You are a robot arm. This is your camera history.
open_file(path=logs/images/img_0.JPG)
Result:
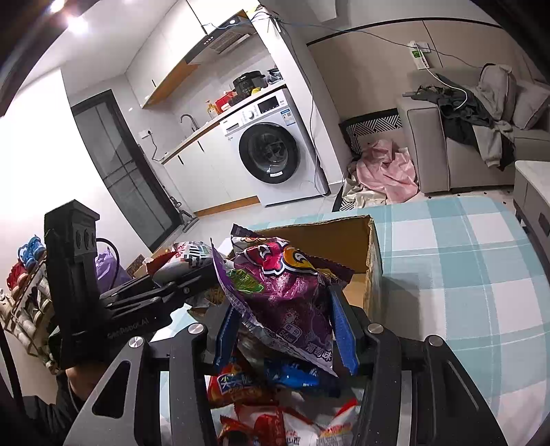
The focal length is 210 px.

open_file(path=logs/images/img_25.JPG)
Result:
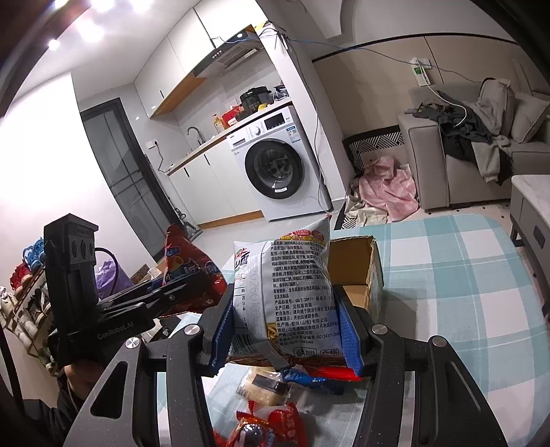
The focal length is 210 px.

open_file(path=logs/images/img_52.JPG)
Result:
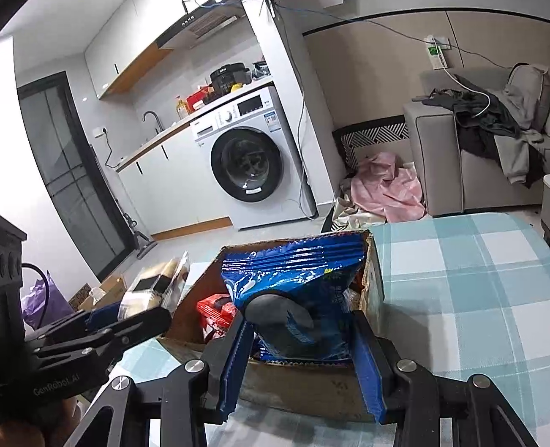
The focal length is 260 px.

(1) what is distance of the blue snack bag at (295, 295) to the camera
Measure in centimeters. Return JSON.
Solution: {"result_cm": 9.3}
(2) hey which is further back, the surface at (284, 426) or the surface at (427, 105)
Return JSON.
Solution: {"result": "surface at (427, 105)"}
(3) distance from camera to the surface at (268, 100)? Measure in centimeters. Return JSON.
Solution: {"result_cm": 158.9}
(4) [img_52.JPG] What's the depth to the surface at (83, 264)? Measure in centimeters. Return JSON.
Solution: {"result_cm": 144.4}
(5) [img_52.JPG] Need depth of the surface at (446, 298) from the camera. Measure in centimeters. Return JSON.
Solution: {"result_cm": 27.9}
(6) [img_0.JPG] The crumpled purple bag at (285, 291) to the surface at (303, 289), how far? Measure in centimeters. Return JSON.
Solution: {"result_cm": 1.1}
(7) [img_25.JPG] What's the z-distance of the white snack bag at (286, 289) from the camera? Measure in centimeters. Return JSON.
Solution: {"result_cm": 10.3}
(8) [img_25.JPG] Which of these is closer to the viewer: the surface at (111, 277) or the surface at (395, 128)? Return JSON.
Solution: {"result": "surface at (111, 277)"}
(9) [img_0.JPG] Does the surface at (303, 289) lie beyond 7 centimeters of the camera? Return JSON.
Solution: {"result": true}
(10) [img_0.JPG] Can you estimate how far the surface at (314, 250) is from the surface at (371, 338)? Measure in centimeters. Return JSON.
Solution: {"result_cm": 24.4}
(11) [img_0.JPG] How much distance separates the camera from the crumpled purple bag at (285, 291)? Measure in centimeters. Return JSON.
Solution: {"result_cm": 12.0}
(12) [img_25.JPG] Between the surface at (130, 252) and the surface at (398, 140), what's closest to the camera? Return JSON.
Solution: {"result": "surface at (130, 252)"}
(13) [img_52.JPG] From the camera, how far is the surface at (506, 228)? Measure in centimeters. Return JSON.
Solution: {"result_cm": 33.0}
